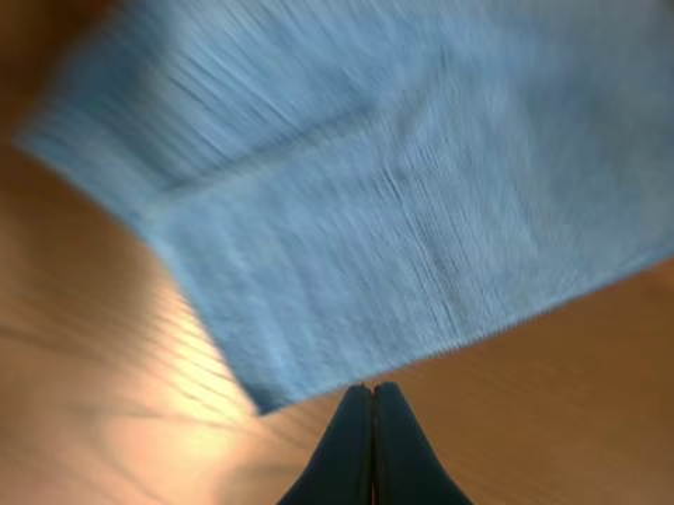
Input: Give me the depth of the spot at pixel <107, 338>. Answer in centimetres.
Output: 28.8 cm.
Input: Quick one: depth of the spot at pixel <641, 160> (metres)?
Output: 0.242 m.
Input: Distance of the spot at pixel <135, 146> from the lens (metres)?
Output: 0.269 m.
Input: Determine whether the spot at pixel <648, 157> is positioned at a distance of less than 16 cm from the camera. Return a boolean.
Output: False
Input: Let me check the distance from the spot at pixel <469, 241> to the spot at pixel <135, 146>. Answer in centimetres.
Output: 20.0 cm.
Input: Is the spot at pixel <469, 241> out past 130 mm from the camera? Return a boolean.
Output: True
